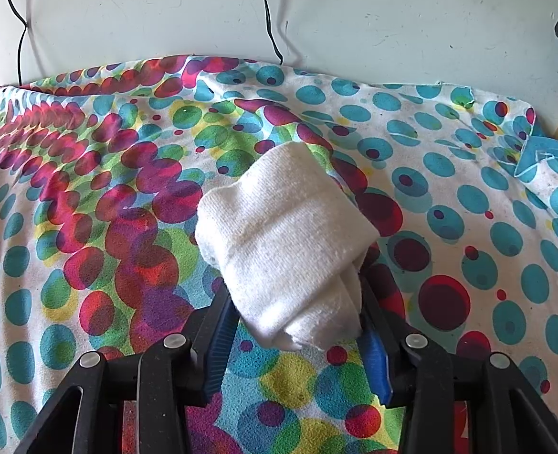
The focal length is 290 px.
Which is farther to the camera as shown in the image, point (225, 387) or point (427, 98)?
point (427, 98)

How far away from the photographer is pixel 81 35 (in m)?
0.230

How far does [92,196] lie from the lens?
0.167 m

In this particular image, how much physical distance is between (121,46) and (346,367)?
0.350 m

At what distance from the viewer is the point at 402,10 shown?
17.5cm

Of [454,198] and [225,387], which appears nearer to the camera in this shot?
[225,387]

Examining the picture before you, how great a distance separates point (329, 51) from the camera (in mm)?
223

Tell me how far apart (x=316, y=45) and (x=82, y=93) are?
26.3 centimetres

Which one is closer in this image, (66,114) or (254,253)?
(254,253)

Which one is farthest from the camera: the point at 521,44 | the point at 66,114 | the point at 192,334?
the point at 66,114

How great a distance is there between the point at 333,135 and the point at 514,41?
0.200m

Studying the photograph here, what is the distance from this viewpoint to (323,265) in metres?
0.085

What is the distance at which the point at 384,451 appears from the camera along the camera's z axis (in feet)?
0.275

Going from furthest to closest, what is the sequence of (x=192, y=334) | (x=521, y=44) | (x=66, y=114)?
(x=66, y=114), (x=521, y=44), (x=192, y=334)

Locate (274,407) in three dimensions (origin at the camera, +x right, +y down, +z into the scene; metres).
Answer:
(-0.003, 0.071, 0.099)

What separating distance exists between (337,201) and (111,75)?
0.988ft

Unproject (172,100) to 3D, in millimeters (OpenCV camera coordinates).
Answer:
(-90, -104, 216)

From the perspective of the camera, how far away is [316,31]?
8.26 inches

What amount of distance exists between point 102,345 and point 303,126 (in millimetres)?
166

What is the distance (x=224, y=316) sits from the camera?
9.1 cm

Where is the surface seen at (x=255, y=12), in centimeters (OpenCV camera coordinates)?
(-2.3, -18.4, 20.4)

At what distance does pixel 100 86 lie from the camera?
0.255 metres

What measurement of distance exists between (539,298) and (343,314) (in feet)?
0.429
